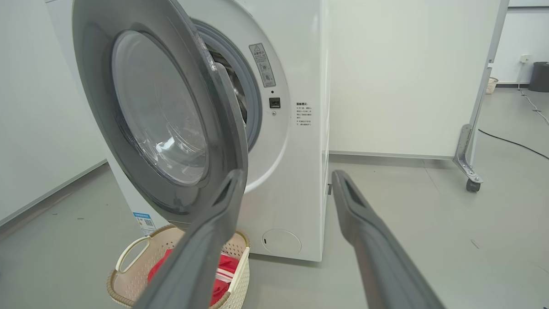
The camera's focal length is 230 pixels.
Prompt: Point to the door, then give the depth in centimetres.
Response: (x=96, y=91), 45.0 cm

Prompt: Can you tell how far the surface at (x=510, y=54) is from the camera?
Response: The surface at (x=510, y=54) is at a depth of 217.7 cm.

